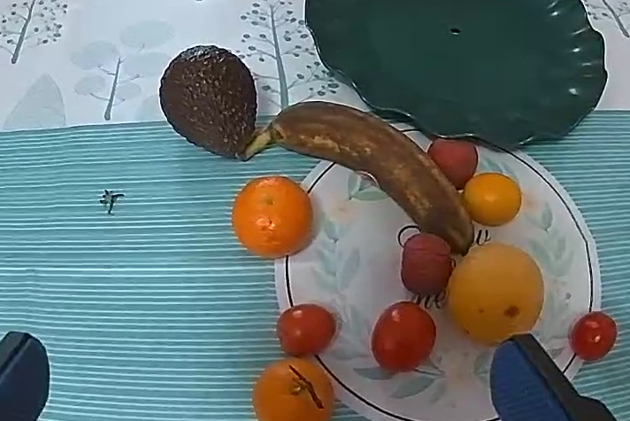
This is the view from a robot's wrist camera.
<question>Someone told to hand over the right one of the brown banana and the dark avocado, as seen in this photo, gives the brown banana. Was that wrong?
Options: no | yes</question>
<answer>no</answer>
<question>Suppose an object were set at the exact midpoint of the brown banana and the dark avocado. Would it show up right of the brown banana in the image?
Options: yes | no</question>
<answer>no</answer>
